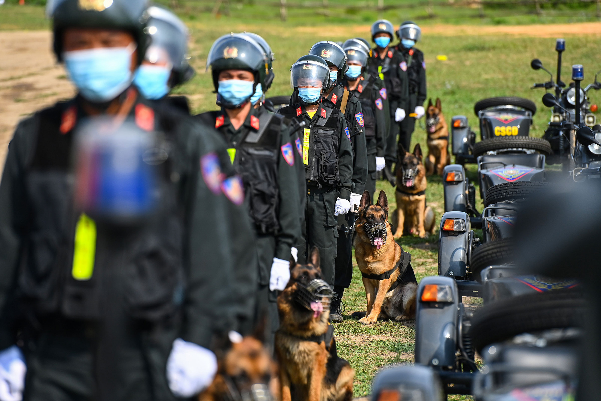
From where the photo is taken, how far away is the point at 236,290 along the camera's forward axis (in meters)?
5.12

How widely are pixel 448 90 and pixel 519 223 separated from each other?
38928 millimetres

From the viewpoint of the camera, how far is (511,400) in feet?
16.6

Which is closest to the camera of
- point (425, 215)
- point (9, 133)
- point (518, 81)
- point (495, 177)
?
point (495, 177)

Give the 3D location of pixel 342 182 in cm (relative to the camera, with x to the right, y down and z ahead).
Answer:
(40, -18, 1352)

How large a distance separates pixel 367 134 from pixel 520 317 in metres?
13.0

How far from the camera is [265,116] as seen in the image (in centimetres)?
872

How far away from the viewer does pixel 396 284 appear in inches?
592

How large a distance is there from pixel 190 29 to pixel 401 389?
212 feet

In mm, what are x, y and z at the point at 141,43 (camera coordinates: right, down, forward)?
(-564, -557, 4957)

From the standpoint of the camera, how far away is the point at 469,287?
11.0 m

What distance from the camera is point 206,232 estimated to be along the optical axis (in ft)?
15.8

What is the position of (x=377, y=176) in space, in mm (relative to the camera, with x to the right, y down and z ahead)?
(1321, -408, 23984)

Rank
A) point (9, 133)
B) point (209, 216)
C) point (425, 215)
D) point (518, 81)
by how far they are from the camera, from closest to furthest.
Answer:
1. point (209, 216)
2. point (425, 215)
3. point (9, 133)
4. point (518, 81)

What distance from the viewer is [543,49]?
169ft

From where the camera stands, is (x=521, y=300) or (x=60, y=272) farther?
(x=521, y=300)

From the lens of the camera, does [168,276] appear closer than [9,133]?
Yes

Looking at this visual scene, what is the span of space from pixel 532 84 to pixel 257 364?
122ft

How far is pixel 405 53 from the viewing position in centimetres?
2747

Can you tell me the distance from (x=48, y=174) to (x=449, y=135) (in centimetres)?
2893

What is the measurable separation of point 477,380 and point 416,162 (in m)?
16.1

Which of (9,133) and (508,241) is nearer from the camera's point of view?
(508,241)

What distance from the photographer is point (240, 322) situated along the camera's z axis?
16.9 feet
